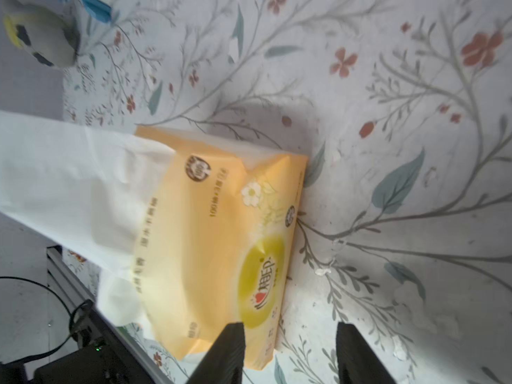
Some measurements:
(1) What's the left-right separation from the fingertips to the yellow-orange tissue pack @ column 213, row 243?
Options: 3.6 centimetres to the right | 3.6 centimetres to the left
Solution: 3.6 centimetres to the left
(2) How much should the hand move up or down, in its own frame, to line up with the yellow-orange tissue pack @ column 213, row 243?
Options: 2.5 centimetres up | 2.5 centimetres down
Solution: 2.5 centimetres up
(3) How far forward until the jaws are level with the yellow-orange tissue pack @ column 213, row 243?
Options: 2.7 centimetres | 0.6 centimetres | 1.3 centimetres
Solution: 2.7 centimetres
